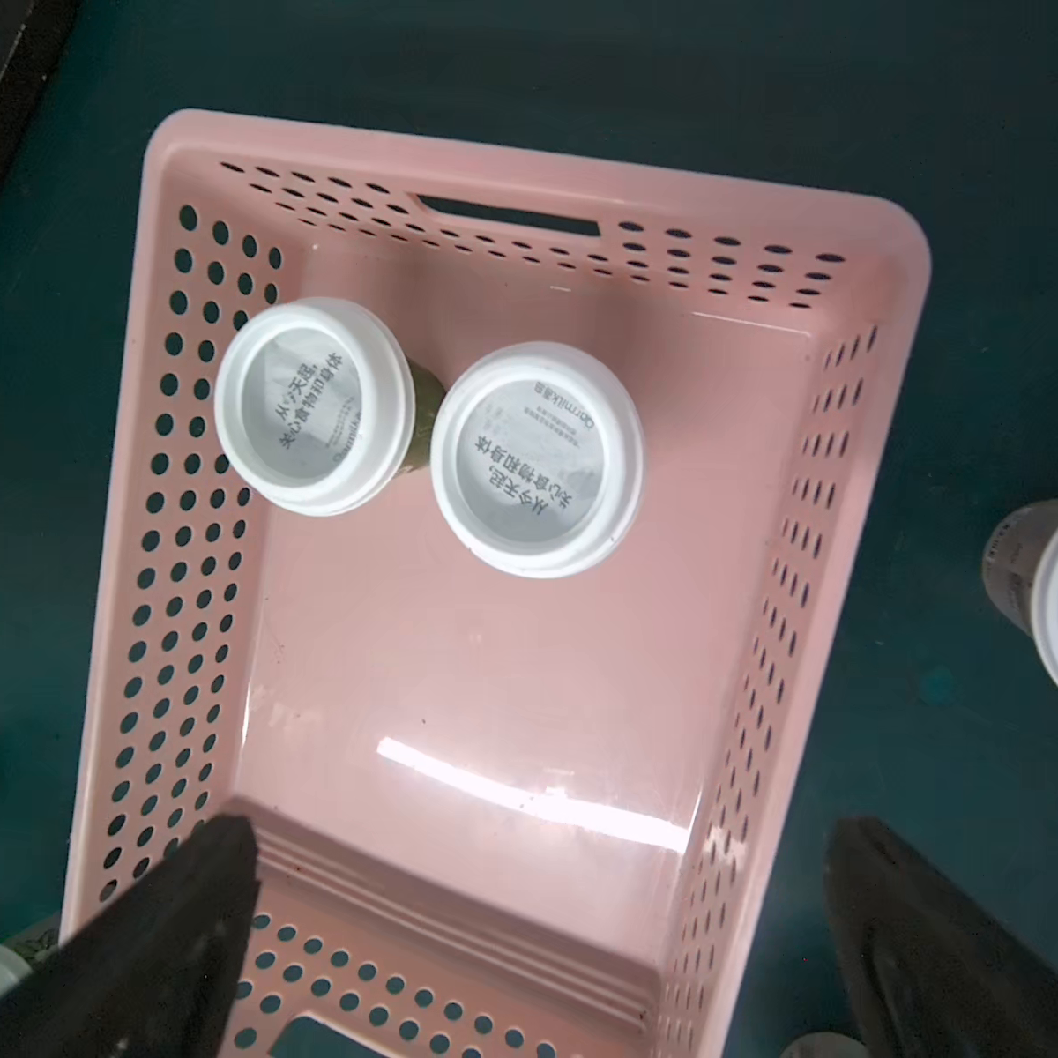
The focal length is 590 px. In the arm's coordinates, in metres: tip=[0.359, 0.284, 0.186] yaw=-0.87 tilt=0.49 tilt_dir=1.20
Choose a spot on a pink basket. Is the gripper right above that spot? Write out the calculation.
Pink basket: pixel (178, 550)
Spot straight below the gripper: (624, 628)
Gap right in the image ≈ -0.178 m
Gap up in the image ≈ 0.032 m
Image right, in the arm's axes = (cos(yaw), sin(yaw)) = (cos(-0.87), sin(-0.87)) = (0.645, -0.764)
Image up, in the arm's axes = (-sin(yaw), cos(yaw)) = (0.764, 0.645)
Move = gap right * image right + gap up * image up = -0.178 * (0.645, -0.764) + 0.032 * (0.764, 0.645) = (-0.090, 0.157) m
Target = tip + move = (0.359, 0.284) + (-0.090, 0.157) = (0.269, 0.441) m
Length of the move = sqrt((-0.090)^2 + 0.157^2) = 0.181 m
Lined up (within 0.02 m)? 0.181 >= 0.02, so no
